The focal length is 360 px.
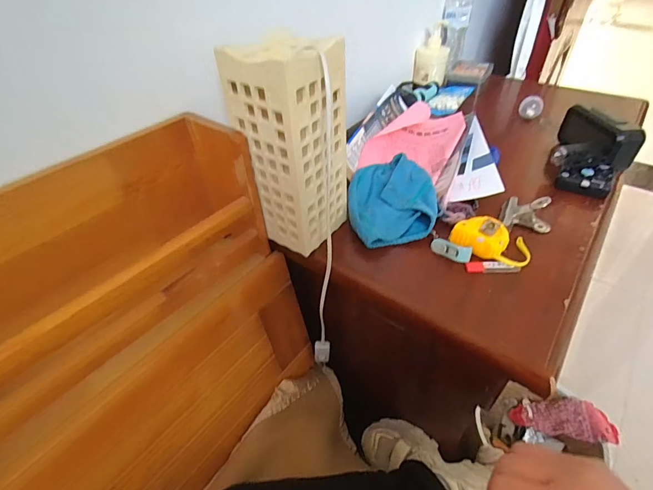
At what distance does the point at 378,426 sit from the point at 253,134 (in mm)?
568

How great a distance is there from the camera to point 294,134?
0.378 m

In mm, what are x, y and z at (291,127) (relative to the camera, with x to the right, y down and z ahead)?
(-36, -122, 371)

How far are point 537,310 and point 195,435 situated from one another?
1.550 ft

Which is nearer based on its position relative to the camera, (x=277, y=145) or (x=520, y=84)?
(x=277, y=145)

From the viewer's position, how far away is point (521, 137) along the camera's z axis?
2.266 ft

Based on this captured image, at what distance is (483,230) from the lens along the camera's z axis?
47.1 centimetres

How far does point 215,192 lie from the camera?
0.542 meters

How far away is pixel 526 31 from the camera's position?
3.032 feet

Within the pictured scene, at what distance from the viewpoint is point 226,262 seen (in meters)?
0.471

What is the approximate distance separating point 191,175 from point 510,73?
92.3 centimetres

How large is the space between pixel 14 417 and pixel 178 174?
310 mm

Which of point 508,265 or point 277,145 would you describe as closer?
point 277,145

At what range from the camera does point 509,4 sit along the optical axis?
3.786ft

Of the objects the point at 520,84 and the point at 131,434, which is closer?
the point at 131,434

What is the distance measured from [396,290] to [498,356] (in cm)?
13.4

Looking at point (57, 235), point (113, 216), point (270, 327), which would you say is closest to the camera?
point (57, 235)

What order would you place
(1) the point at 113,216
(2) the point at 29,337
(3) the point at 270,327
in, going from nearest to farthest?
(2) the point at 29,337
(1) the point at 113,216
(3) the point at 270,327

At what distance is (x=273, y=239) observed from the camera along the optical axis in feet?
1.696

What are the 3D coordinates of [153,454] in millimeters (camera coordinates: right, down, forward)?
(-216, 262, 446)

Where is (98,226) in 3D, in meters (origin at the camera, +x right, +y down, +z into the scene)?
(-0.277, -0.022, 0.433)

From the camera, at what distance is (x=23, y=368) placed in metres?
0.323

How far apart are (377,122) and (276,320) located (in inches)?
15.76
